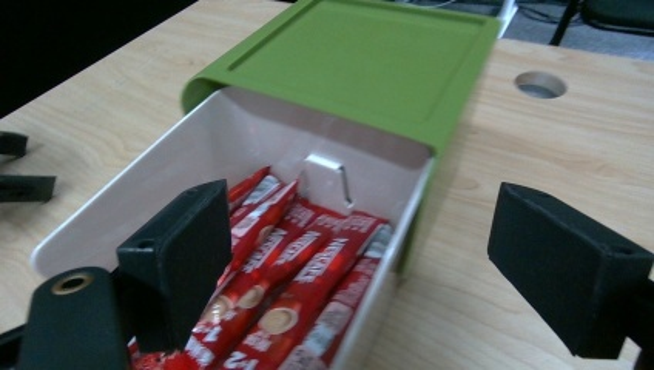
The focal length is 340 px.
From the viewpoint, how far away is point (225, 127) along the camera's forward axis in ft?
0.684

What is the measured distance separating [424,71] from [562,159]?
0.196 m

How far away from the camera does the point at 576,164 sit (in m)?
0.286

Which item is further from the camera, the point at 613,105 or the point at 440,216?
the point at 613,105

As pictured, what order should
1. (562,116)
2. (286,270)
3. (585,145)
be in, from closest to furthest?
(286,270) < (585,145) < (562,116)

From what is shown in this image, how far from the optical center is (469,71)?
0.167 metres

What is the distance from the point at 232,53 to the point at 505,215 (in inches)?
6.93

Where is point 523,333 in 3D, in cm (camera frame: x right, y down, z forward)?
(12.2, 9.2, 20.6)

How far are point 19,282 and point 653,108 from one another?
578 millimetres

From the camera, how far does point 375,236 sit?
0.201m

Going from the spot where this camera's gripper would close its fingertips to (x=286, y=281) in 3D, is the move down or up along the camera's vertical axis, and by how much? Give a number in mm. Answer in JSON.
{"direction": "down", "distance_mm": 43}

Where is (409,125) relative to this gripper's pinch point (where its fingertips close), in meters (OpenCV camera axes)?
(0.027, -0.032, 0.032)

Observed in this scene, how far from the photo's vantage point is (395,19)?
0.719 ft

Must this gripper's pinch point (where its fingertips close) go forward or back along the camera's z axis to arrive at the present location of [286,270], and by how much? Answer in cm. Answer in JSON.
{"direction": "forward", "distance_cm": 6.1}

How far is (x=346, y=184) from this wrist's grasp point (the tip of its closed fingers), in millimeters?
99

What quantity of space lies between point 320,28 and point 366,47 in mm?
41

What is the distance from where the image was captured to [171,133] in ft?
0.586

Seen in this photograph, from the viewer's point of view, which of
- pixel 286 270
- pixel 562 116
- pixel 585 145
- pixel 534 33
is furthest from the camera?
pixel 534 33

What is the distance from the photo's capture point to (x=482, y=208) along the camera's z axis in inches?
10.48

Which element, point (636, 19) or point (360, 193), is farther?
point (636, 19)

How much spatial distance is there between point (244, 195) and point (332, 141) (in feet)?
0.258

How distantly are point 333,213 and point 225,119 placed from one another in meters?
0.094

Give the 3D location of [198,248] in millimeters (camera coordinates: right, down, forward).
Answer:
(-28, 14, 73)

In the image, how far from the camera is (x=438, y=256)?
0.243 metres

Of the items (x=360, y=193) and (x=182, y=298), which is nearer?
(x=182, y=298)

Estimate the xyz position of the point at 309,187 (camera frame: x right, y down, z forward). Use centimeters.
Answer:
(-1.2, 0.2, 22.9)

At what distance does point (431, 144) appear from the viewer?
0.137 m
